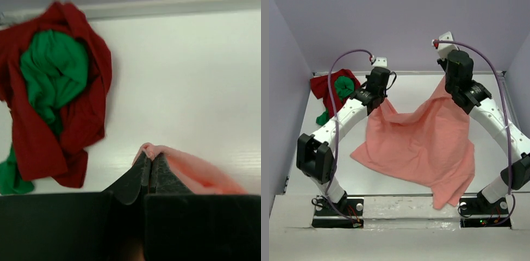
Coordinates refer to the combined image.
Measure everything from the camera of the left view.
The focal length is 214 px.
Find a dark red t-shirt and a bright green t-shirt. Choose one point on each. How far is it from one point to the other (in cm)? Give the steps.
Dark red t-shirt: at (42, 141), depth ≈ 34.0 cm
Bright green t-shirt: at (53, 71), depth ≈ 34.5 cm
Offset in the image plane ≈ 11.5 cm
Depth offset = 34.5 − 34.0 = 0.5 cm
Total distance = √(offset in the image plane² + depth offset²) = √(11.5² + 0.5²) = 11.5 cm
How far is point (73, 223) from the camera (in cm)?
3.2
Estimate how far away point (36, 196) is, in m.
0.035
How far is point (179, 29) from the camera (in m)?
0.414
